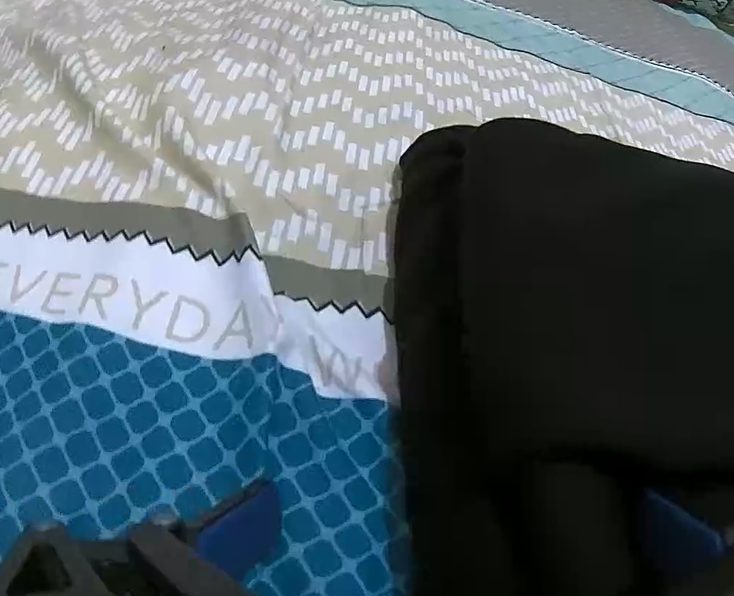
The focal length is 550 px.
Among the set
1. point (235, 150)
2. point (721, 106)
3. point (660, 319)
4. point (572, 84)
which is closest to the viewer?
point (660, 319)

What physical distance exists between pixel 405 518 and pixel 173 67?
250 mm

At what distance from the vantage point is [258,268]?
200 millimetres

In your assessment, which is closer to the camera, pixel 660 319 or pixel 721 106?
pixel 660 319

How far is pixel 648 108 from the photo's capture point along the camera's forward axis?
389 millimetres

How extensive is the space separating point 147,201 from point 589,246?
171 mm

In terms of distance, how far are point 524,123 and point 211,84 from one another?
158 mm

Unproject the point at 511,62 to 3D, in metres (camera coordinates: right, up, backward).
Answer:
(0.101, 0.179, -0.374)

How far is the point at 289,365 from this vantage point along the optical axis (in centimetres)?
18.4

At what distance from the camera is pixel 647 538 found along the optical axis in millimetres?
110

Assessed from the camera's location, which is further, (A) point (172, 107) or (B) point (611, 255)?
(A) point (172, 107)

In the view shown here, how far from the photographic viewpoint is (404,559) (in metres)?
0.152

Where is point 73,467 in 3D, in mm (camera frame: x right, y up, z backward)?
(-91, -48, -144)

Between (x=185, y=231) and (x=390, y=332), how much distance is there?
0.297 feet

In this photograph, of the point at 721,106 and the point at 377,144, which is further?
the point at 721,106

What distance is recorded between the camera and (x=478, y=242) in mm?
165

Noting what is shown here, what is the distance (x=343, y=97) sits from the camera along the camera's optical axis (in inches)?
11.62

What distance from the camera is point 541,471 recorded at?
12.3cm

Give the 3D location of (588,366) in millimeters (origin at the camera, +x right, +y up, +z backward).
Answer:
(58, -18, -136)

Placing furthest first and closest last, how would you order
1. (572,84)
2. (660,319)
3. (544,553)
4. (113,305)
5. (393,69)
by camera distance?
1. (572,84)
2. (393,69)
3. (113,305)
4. (660,319)
5. (544,553)

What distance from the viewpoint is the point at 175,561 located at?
7.9 centimetres

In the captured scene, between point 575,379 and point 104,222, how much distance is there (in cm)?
18.4
